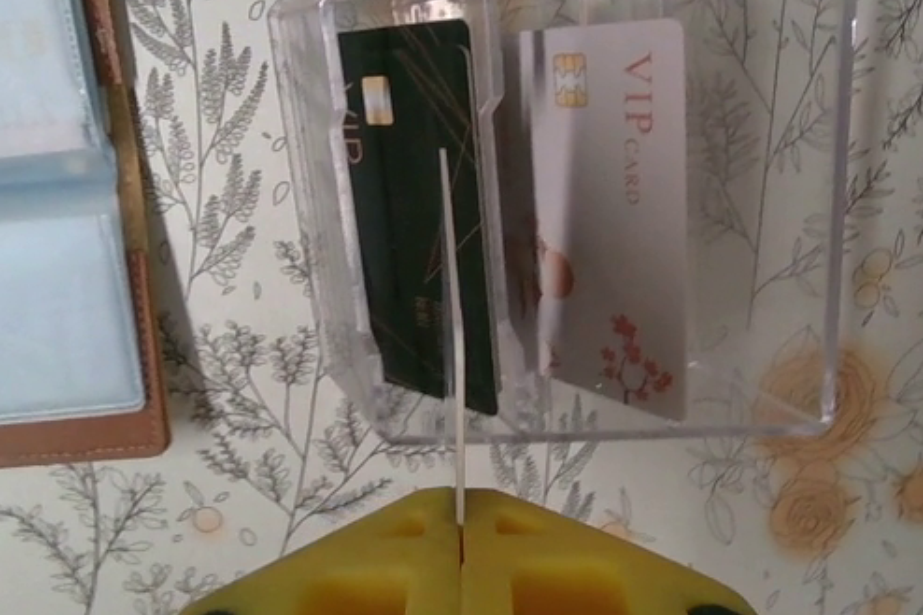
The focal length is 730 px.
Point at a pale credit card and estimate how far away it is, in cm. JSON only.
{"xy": [591, 128], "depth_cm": 15.6}
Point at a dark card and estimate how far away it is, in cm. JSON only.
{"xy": [410, 113], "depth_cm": 16.3}
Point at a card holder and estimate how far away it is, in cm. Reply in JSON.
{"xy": [2, 337], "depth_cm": 18.8}
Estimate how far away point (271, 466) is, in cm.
22.2
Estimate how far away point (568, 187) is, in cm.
16.4
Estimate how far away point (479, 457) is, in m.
0.23
